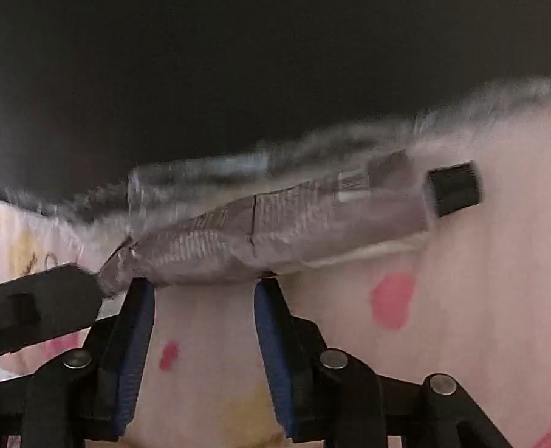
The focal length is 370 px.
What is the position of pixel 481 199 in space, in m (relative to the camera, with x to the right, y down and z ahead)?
(0.078, -0.007, 0.126)

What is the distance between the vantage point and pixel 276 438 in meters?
0.14

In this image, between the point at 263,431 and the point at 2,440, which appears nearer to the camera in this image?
the point at 2,440

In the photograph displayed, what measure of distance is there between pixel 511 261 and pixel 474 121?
0.180 ft

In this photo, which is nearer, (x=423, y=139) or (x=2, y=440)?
(x=2, y=440)

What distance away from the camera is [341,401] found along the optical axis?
2.72 inches

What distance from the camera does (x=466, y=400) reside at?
0.226 feet

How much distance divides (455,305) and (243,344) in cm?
8.6

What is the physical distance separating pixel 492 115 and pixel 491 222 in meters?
0.04

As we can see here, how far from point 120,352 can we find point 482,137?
14.1 centimetres

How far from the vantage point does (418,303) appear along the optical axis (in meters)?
0.13

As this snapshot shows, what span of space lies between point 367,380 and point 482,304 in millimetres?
71

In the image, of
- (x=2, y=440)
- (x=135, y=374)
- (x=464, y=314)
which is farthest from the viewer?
(x=464, y=314)

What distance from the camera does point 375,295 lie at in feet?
0.45

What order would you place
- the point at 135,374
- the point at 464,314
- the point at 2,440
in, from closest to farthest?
the point at 2,440, the point at 135,374, the point at 464,314

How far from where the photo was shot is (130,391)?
0.08 metres

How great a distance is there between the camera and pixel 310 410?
0.07 meters

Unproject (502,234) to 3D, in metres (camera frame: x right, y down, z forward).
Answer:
(0.084, 0.006, 0.120)

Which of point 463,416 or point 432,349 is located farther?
point 432,349

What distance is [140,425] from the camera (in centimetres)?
16.0

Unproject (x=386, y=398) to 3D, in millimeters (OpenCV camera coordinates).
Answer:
(26, 38, 75)

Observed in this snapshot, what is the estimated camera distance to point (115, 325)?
0.09 meters

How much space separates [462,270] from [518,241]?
0.02m
